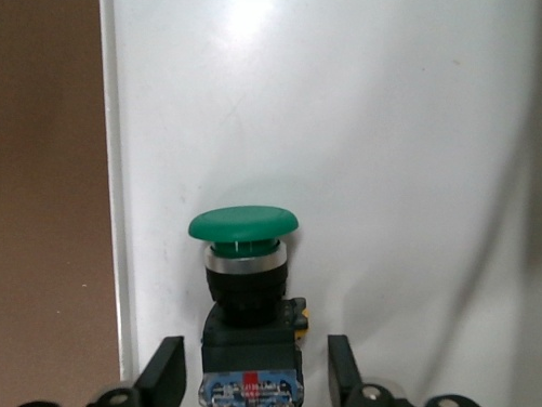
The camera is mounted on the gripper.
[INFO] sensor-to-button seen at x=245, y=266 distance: 5.5 in
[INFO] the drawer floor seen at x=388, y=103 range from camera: 6.3 in
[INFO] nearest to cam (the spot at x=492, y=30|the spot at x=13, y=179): The spot at x=492, y=30
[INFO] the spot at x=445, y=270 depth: 6.6 in
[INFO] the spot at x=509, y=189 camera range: 6.3 in
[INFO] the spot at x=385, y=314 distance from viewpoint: 6.7 in
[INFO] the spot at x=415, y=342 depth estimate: 6.7 in
